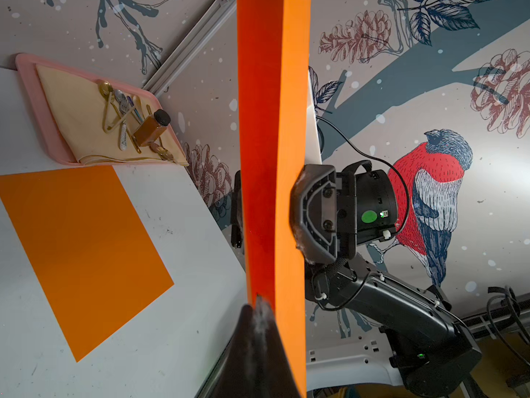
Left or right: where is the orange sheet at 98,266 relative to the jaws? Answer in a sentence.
The orange sheet at 98,266 is positioned to the gripper's left.
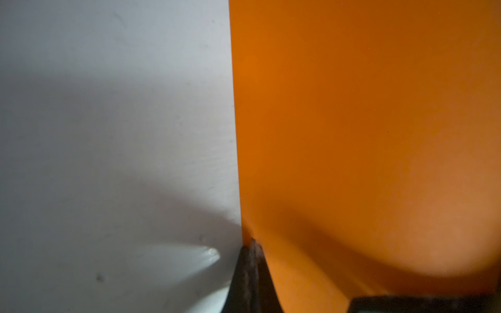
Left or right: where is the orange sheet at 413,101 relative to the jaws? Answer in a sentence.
The orange sheet at 413,101 is positioned to the gripper's right.
